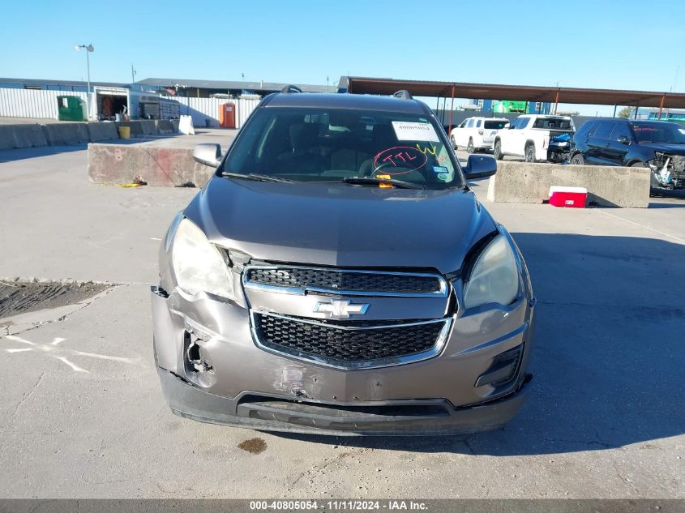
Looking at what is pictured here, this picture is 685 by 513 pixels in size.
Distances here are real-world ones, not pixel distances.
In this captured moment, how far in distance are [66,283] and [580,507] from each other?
4816mm

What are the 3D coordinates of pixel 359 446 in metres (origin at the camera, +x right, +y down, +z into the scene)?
(0.09, 1.03, 2.92)

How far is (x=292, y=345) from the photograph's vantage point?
7.87 ft

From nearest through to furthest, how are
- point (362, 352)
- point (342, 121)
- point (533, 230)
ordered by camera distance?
point (362, 352), point (342, 121), point (533, 230)

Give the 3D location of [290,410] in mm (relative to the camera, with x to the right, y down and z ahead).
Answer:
(-232, 689, 2420)

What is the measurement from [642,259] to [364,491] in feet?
19.7

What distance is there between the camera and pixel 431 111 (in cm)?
457

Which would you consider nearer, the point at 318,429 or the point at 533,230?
the point at 318,429

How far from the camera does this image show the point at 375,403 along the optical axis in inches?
94.1

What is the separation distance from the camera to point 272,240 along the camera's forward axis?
8.34 ft

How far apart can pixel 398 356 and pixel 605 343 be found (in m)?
2.76

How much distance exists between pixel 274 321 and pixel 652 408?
260 cm

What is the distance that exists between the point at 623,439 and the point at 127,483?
2.69 meters

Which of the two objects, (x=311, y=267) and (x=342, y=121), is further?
(x=342, y=121)

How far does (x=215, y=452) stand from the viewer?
284 cm

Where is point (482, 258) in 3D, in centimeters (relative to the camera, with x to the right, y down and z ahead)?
(70, 1, 271)

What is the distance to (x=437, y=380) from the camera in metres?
2.41

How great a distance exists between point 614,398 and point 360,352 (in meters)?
2.11

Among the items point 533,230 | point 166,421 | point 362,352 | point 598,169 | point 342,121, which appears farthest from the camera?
point 598,169

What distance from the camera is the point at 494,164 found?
14.7ft

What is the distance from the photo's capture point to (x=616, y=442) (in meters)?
3.07

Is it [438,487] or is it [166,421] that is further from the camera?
[166,421]

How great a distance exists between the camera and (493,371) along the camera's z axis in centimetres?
253
